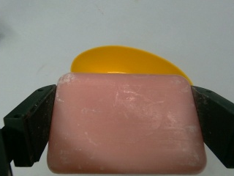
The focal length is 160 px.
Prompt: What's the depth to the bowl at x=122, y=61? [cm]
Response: Around 18.4 cm.

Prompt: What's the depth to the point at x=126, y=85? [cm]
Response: Around 8.4 cm.

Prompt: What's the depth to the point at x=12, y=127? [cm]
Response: Around 6.0 cm.

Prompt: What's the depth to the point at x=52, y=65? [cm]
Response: Around 24.4 cm.

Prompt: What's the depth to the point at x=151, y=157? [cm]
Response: Around 7.0 cm.

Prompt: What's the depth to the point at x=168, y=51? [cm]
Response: Around 23.9 cm.

